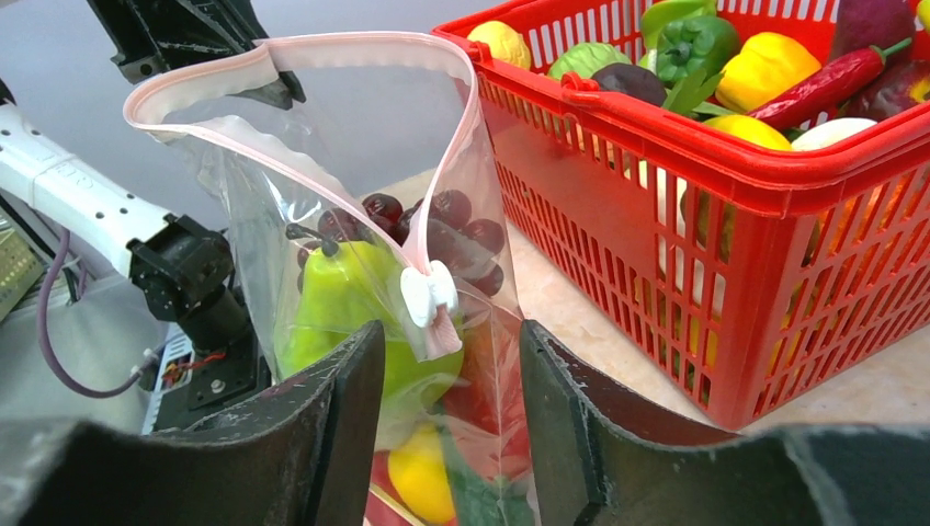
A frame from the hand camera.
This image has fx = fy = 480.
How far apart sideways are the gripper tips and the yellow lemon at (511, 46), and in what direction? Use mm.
51 millimeters to the right.
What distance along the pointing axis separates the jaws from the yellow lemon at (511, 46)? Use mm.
Approx. 387 millimeters.
